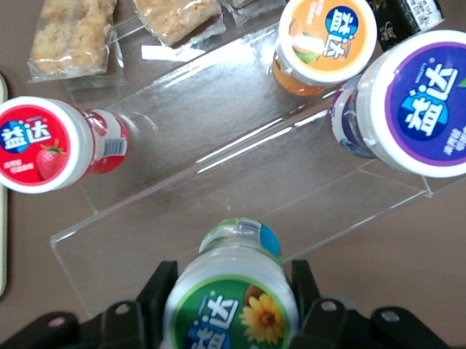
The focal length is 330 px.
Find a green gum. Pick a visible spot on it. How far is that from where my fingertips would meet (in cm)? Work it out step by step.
Where the fingertips would meet: pixel (237, 273), depth ~ 15.5 cm
Green gum: pixel (228, 314), depth ~ 12.7 cm
Ahead = object depth - fingertip depth = 12.7 - 15.5 = -2.8 cm
Right of the fingertips ~ -0.2 cm
Down from the fingertips ~ 0.6 cm
Distance = sqrt(ahead**2 + right**2 + down**2) = sqrt((-2.8)**2 + (-0.2)**2 + 0.6**2) = 2.9 cm
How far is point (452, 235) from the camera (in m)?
0.359
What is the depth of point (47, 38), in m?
0.301
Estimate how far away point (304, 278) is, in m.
0.126
